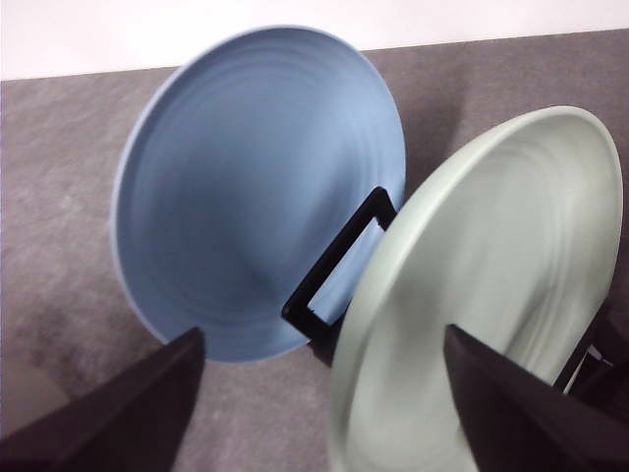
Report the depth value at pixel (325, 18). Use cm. 46.0 centimeters.
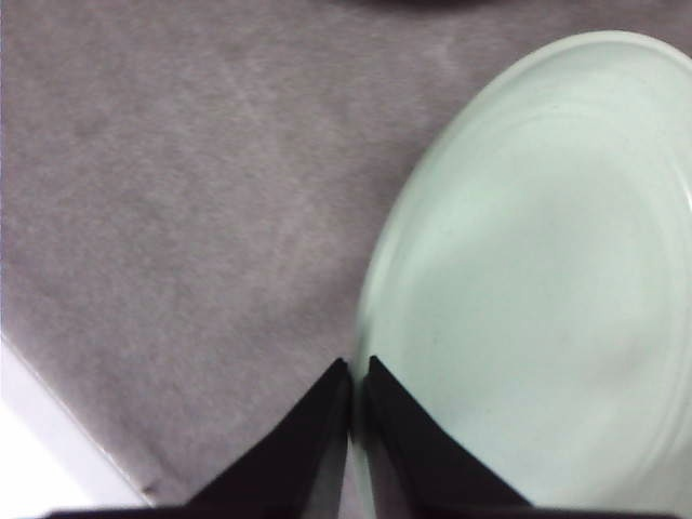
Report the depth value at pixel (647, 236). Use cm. 15.9 centimeters.
